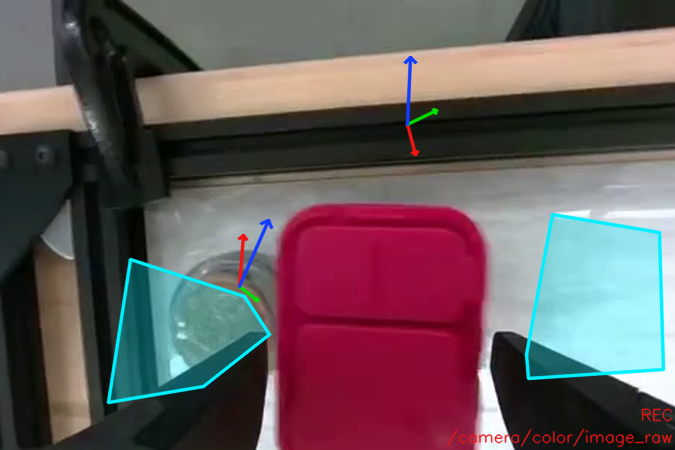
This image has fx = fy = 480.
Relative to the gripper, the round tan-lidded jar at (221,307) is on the left.
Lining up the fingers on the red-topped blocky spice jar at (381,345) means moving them 0.0 in to the left and 0.1 in up.
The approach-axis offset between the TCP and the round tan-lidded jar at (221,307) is 1.1 in.
